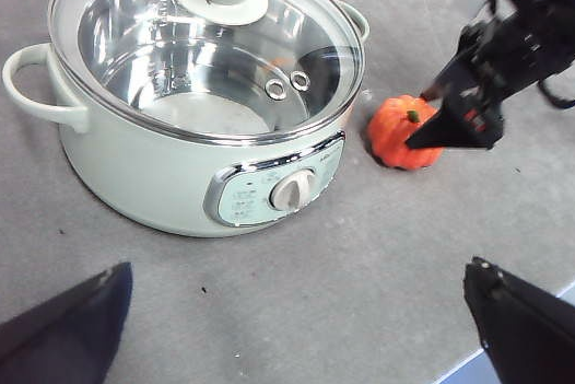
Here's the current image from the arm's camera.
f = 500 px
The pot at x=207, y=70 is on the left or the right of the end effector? left
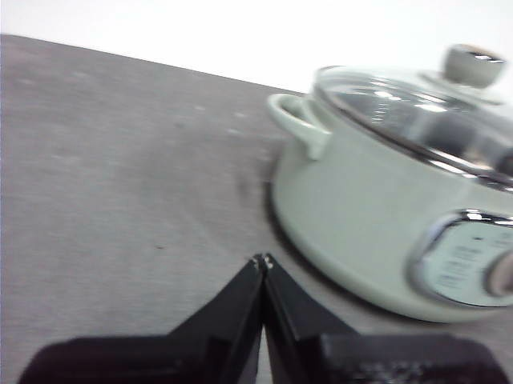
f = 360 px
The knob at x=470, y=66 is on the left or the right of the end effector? right
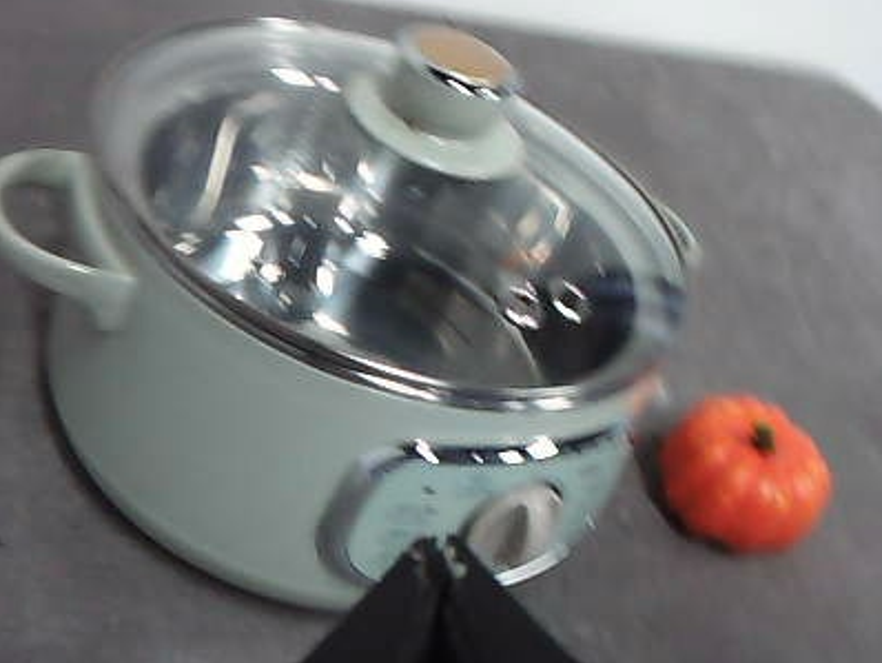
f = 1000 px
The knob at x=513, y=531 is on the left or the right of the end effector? right
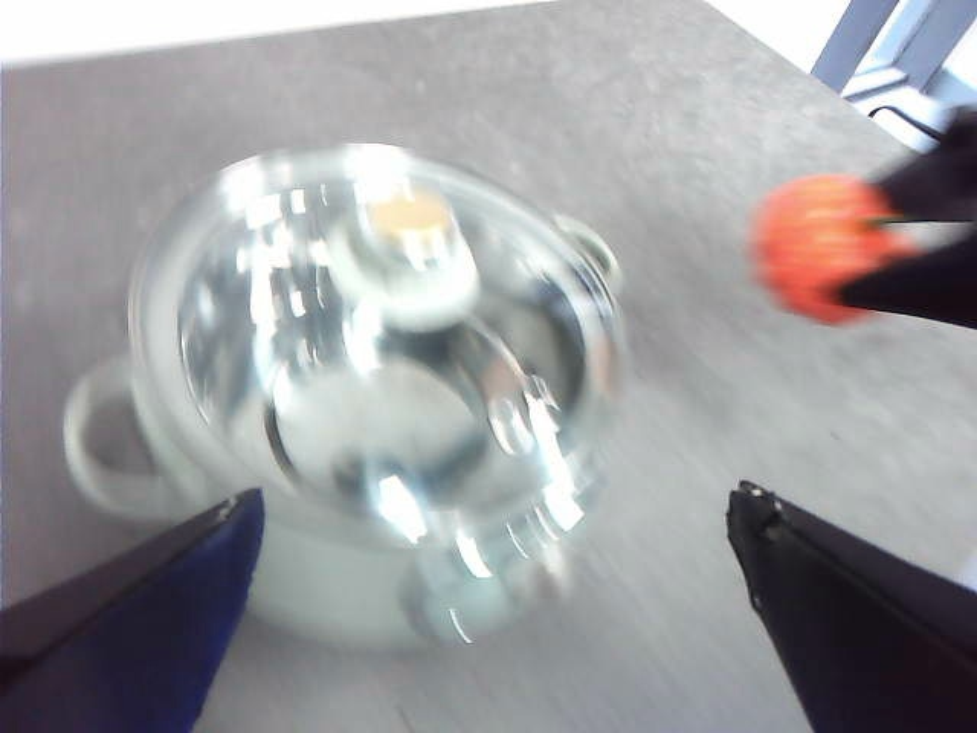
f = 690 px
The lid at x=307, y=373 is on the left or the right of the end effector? left
